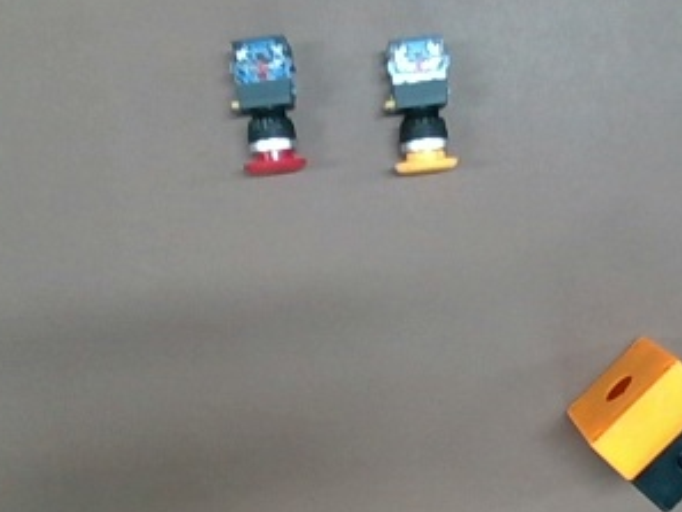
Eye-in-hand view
Q: Compute the depth of the point at column 357, row 244 in camera coordinates. Answer in cm. Tell me briefly.
A: That's 57.4 cm.
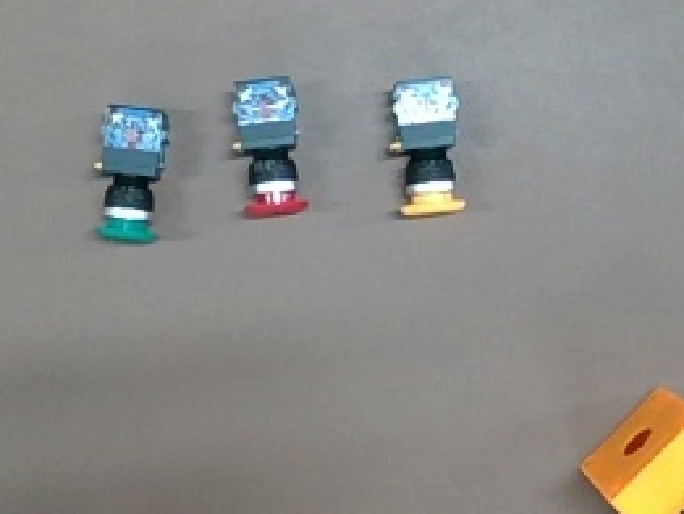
Q: Compute the depth of the point at column 583, row 355 in camera coordinates. Answer in cm. Tell me briefly.
A: That's 62.9 cm.
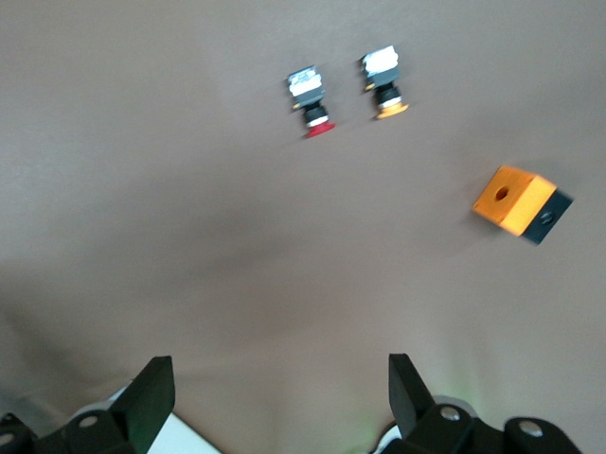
Q: Compute the depth of the point at column 222, row 254 in camera coordinates. Answer in cm. Tell me briefly.
A: That's 52.2 cm.
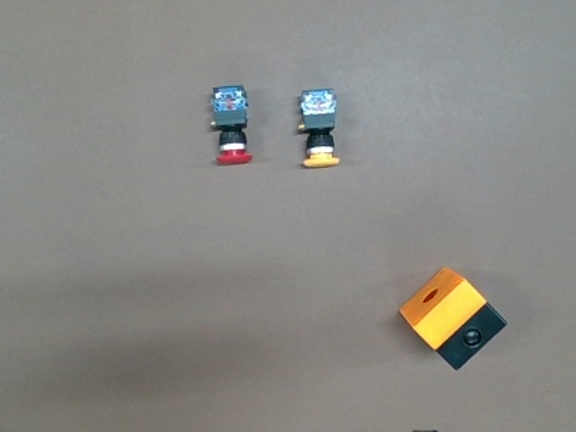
Q: Compute the depth of the point at column 289, row 35 in camera coordinates. Answer in cm. Tell me briefly.
A: That's 59.7 cm.
